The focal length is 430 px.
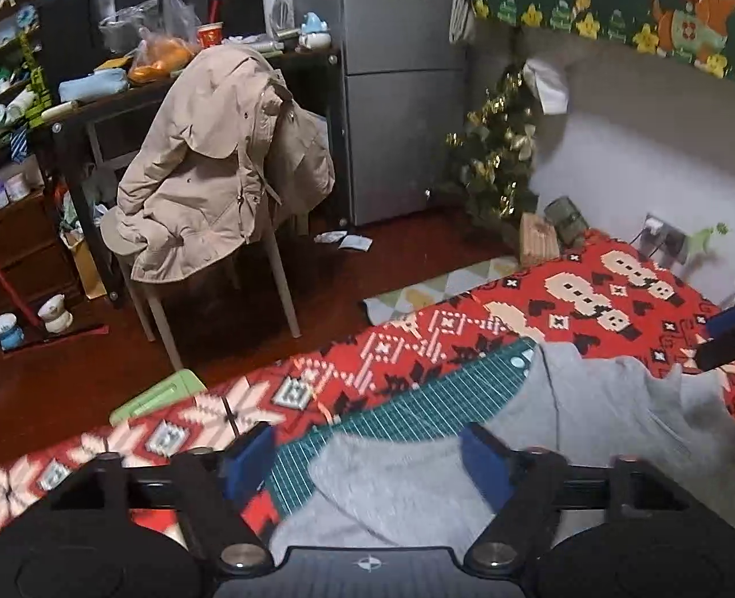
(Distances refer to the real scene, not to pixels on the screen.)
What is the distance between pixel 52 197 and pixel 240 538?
1655 mm

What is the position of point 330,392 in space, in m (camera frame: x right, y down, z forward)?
(-0.035, 0.086, 0.389)

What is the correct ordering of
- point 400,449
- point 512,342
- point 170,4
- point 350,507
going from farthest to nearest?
point 170,4, point 512,342, point 400,449, point 350,507

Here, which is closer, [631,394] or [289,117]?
[631,394]

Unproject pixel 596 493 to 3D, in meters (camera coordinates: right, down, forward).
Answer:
(0.048, 0.040, 0.074)

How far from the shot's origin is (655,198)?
3.414ft

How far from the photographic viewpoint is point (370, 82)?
4.431ft

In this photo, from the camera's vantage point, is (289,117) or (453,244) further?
(453,244)

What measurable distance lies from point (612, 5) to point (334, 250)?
1.253 metres

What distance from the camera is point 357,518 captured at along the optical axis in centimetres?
27.0

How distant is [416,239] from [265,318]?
666 millimetres

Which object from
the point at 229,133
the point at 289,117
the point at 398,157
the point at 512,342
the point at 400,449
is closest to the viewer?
the point at 400,449

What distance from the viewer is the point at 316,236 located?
1.651 m

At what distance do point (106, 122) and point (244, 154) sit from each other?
998mm

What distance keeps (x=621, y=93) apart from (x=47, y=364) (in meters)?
2.038

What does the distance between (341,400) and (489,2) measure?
126.9cm

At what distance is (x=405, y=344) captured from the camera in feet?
1.432

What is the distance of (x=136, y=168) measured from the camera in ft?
2.916

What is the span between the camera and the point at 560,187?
1.382 meters

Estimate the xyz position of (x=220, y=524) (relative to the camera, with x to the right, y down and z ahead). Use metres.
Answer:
(-0.027, 0.041, 0.067)

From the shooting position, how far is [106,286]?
1.321 metres

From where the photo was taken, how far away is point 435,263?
1.482m

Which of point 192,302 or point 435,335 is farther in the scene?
point 192,302
